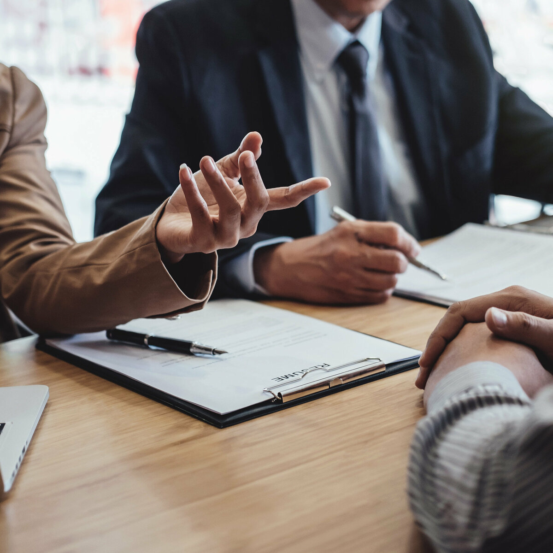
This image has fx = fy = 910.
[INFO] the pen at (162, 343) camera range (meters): 0.960
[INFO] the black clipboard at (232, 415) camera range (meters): 0.810
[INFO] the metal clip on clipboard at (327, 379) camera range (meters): 0.852
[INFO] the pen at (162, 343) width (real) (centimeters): 1.2
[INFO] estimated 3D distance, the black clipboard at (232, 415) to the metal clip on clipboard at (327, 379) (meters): 0.100
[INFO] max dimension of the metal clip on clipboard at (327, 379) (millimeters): 115
